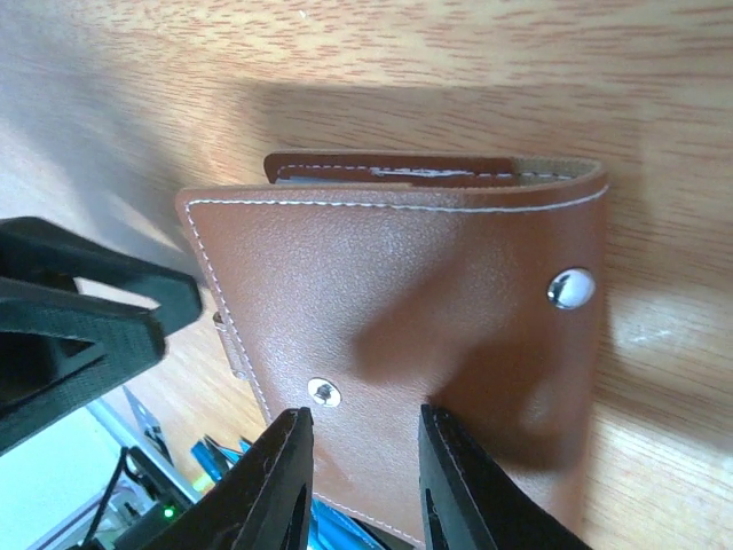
Give the depth of pixel (x=425, y=36) relative to the camera. In centimetres, please.
roughly 6.9 cm
How far away does pixel (x=337, y=123) sit from the point where this was shot? In centimetres, please.
roughly 8.9 cm
Say the depth of pixel (x=259, y=227). In centimetres, please.
roughly 8.7 cm
What's the distance to pixel (x=667, y=334) from the camera position? In centimetres, please.
roughly 6.8 cm
Give me the depth of pixel (x=588, y=399). In centimetres, please.
roughly 7.9 cm
From where this photo was taken, how far away is pixel (x=289, y=502)? In centimetres, please.
roughly 7.8 cm
Estimate how far from the lens pixel (x=491, y=180) is. In centimetres, please.
roughly 7.3 cm
